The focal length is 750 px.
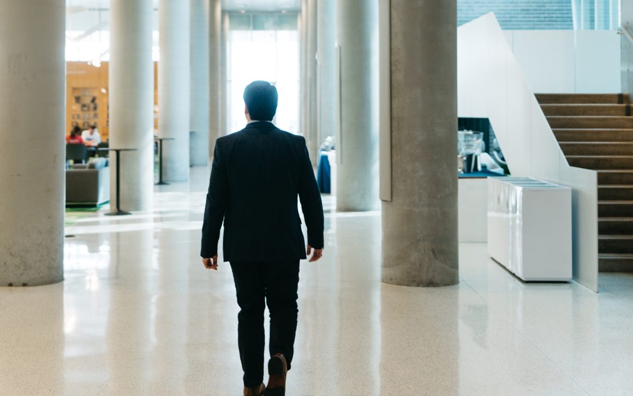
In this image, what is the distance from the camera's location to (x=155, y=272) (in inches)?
286

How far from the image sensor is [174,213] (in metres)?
12.9

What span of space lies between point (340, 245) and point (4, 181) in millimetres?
4041

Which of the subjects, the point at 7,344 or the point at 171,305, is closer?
the point at 7,344

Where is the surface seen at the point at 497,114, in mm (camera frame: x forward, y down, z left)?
(9962, -1102, -2395)

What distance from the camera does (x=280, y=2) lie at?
1656 inches

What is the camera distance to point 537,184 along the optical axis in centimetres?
720

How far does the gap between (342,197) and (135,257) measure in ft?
18.1

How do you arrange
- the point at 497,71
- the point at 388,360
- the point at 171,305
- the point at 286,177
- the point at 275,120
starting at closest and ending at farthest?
1. the point at 286,177
2. the point at 388,360
3. the point at 171,305
4. the point at 497,71
5. the point at 275,120

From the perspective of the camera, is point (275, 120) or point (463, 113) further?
point (275, 120)

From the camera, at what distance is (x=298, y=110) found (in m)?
46.7

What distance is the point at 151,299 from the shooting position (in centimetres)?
603

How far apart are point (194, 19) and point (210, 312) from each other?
24502 millimetres

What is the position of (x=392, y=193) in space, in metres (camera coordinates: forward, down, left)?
(6.71, -0.04, -0.68)

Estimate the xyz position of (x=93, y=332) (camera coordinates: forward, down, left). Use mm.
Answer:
(4968, 888, 1475)

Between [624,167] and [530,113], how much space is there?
1.37 meters

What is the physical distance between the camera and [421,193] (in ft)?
21.6

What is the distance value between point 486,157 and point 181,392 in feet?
30.2

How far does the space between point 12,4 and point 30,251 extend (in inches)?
84.0

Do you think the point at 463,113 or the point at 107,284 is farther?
the point at 463,113

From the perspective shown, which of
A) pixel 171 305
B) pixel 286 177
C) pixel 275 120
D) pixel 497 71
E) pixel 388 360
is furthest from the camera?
pixel 275 120

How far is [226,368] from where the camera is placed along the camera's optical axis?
4.15 metres

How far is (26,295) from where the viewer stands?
20.3 feet
